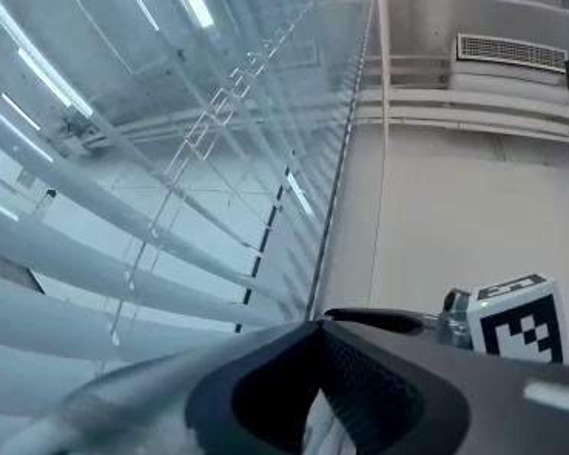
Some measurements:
(1) i need the depth for point x=444, y=247
Give it in mm. Tell me briefly.
Solution: 1277 mm.
(2) Would you say point x=421, y=195 sits under 3000 mm away from the camera? (yes/no)
Solution: Yes.
(3) What depth does the camera see point x=486, y=76 at in mm? Tell me briefly.
Solution: The camera is 1057 mm from point x=486, y=76.
(4) Is it the case that point x=509, y=104 lies farther from the camera than point x=463, y=296? (yes/no)
Solution: Yes.
(5) need distance point x=486, y=76 to point x=463, y=296
Give it in mm. Tell me briefly.
Solution: I'd say 1886 mm.
